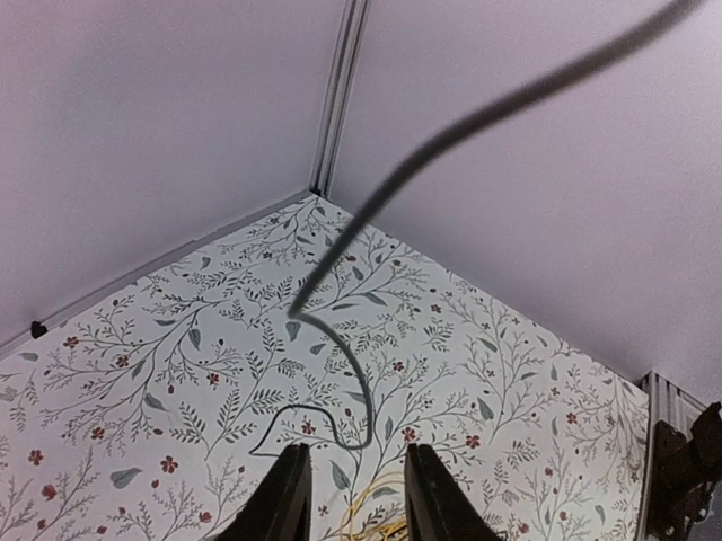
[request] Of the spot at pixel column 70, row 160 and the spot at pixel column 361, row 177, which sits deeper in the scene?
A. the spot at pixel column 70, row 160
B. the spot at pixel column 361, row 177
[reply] B. the spot at pixel column 361, row 177
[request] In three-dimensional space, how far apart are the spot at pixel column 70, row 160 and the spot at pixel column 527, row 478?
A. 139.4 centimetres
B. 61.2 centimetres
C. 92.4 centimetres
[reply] B. 61.2 centimetres
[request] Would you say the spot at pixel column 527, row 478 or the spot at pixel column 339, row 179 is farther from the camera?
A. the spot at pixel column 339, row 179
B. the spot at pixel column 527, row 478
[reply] A. the spot at pixel column 339, row 179
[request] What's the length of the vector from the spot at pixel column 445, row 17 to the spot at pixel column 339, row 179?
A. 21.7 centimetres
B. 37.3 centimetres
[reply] B. 37.3 centimetres
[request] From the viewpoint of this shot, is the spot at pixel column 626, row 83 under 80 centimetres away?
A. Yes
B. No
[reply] A. Yes
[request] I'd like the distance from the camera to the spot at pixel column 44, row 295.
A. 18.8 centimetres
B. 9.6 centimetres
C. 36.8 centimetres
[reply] C. 36.8 centimetres
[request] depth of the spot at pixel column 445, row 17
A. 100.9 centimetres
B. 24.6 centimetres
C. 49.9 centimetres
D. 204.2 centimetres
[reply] C. 49.9 centimetres
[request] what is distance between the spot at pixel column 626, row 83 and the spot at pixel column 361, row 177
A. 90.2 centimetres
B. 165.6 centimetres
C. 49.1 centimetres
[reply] C. 49.1 centimetres
